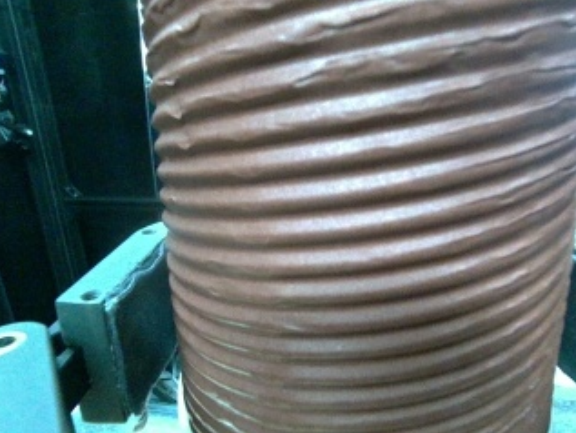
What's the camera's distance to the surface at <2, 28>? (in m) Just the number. 1.12
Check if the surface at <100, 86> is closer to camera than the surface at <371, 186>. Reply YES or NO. NO.
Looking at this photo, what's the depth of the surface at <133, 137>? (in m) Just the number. 1.21
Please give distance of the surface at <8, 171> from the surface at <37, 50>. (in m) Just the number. 0.36
